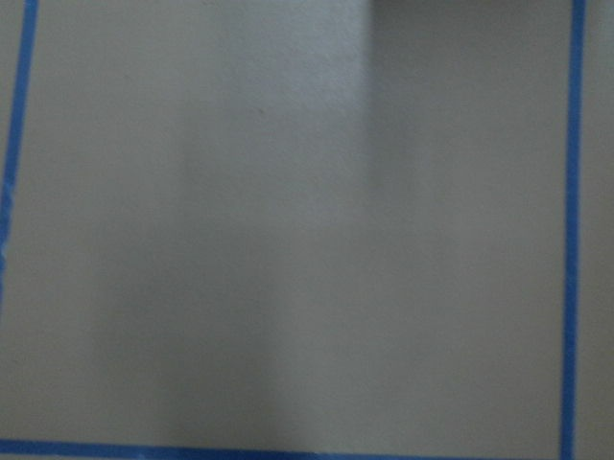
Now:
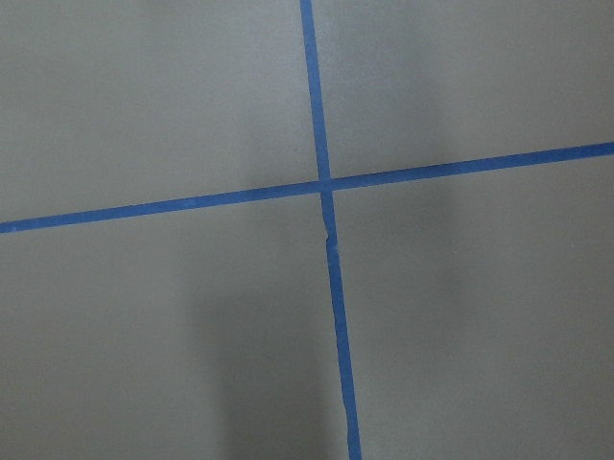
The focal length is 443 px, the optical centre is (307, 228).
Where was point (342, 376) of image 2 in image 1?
out of view
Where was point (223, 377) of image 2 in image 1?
out of view
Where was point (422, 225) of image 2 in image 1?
out of view
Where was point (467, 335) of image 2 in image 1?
out of view
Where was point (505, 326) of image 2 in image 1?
out of view
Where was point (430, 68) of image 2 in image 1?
out of view
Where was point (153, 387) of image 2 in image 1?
out of view
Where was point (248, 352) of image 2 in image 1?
out of view
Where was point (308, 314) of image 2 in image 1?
out of view
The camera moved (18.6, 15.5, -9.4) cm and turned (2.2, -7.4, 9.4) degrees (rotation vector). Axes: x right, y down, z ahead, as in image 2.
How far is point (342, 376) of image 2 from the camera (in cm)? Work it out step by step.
Same point in image 1: out of view, so can't triangulate
Estimated depth ≈ 36.8 cm
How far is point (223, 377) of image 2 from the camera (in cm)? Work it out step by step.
Same point in image 1: out of view, so can't triangulate
Estimated depth ≈ 37.8 cm
